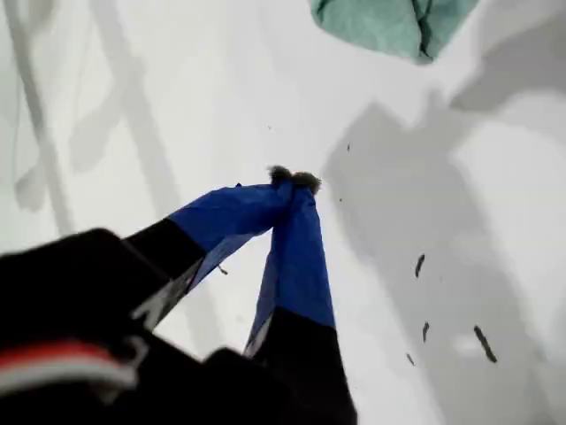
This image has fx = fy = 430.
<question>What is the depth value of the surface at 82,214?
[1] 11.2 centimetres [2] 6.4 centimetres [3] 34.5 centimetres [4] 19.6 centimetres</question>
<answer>3</answer>
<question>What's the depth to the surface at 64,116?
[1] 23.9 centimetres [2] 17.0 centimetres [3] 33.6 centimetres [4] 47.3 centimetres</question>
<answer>3</answer>
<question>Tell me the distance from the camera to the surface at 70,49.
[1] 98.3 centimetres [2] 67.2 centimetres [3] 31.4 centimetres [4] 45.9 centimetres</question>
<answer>3</answer>
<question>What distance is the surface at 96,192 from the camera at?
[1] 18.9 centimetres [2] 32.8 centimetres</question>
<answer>2</answer>
